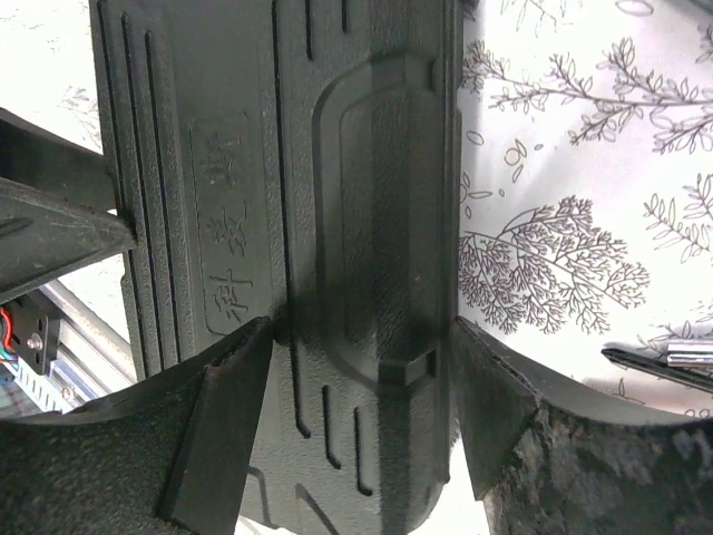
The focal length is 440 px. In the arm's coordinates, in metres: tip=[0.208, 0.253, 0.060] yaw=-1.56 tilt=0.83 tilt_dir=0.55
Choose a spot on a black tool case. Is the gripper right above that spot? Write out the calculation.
Black tool case: pixel (281, 134)
Going straight down, the gripper lands at: (358, 327)
Error right in the image ≈ -0.017 m
Error up in the image ≈ 0.063 m
Image right, in the arm's axes = (cos(yaw), sin(yaw)) = (cos(-1.56), sin(-1.56)) = (0.011, -1.000)
Image up, in the arm's axes = (-sin(yaw), cos(yaw)) = (1.000, 0.011)
Move = error right · image right + error up · image up = -0.017 · (0.011, -1.000) + 0.063 · (1.000, 0.011) = (0.063, 0.018) m
Goal = tip + move = (0.208, 0.253) + (0.063, 0.018) = (0.271, 0.271) m
Distance to move = √(0.063² + 0.018²) = 0.066 m
Lined up (within 0.02 m)? 0.066 ≥ 0.02, so no
